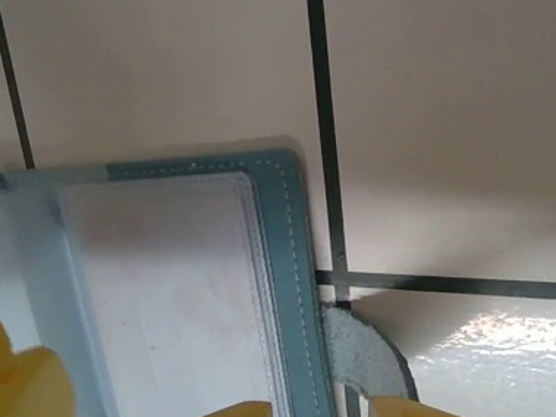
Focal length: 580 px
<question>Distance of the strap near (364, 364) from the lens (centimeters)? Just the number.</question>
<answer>14.6</answer>
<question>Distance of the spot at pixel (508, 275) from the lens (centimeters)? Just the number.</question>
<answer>12.6</answer>
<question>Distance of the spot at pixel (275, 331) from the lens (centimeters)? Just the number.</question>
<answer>15.6</answer>
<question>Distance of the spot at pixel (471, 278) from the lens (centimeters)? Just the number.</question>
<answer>13.0</answer>
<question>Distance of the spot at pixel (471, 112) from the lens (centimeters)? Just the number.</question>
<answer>12.0</answer>
